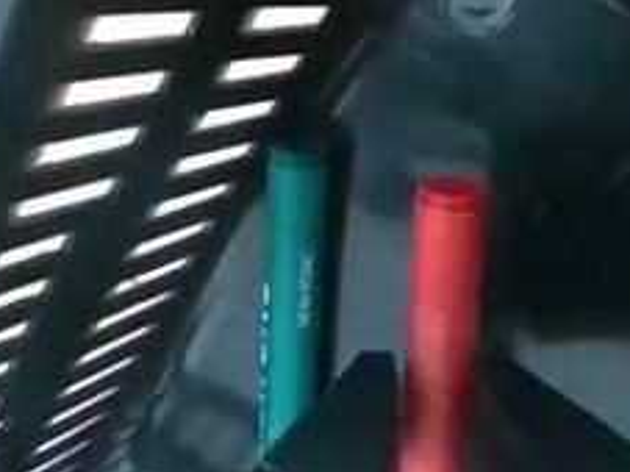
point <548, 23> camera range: 10.2 centimetres
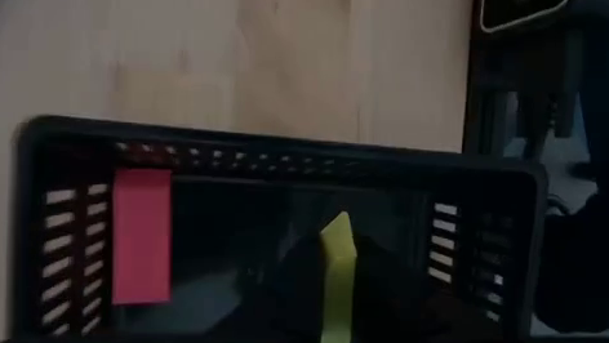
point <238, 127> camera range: 17.1 centimetres
